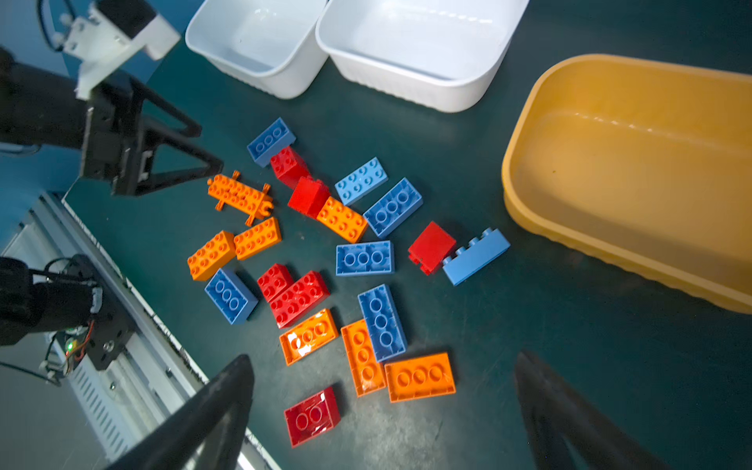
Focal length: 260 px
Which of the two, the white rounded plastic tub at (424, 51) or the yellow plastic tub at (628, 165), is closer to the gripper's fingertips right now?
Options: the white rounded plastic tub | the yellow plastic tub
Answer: the yellow plastic tub
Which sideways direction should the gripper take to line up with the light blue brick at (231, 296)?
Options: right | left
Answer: left
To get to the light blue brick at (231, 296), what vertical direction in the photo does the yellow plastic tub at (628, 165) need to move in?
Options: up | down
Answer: down
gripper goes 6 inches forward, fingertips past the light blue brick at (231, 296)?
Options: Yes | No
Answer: No
